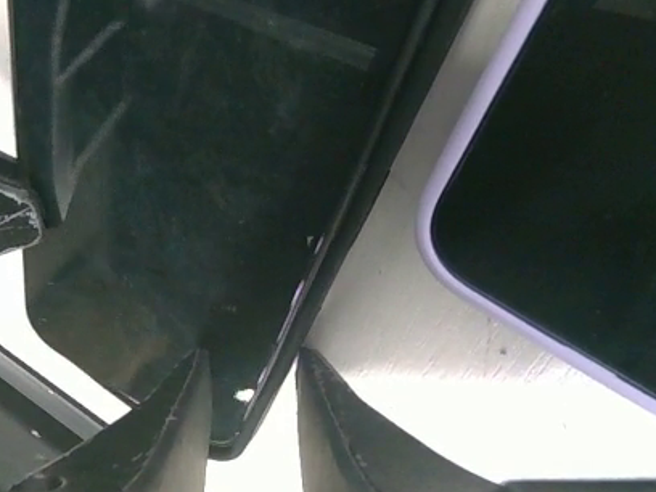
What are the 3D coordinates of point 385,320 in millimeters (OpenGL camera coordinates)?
(12, -16, -133)

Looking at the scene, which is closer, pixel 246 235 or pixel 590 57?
pixel 590 57

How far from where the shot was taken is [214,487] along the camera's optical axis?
7.57 inches

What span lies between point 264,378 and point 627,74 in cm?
10.0

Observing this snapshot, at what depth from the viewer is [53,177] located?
0.455 ft

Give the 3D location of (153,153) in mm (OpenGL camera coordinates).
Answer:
(-36, 19, -126)

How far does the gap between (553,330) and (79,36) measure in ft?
0.34

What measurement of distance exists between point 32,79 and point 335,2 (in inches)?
2.84

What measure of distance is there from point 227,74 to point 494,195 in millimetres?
49

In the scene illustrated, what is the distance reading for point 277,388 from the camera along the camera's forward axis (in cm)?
15.3

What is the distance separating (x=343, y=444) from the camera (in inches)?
3.43

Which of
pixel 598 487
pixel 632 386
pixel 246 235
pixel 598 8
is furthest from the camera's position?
pixel 246 235

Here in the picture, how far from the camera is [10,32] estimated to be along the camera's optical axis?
0.13 m

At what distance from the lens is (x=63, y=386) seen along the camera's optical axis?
8.12 inches

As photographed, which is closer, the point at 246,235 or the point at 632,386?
the point at 632,386

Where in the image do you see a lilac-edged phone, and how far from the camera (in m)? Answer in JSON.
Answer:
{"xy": [611, 182], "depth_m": 0.093}

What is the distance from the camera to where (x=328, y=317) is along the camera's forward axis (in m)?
0.14

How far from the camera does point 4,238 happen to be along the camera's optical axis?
132 millimetres
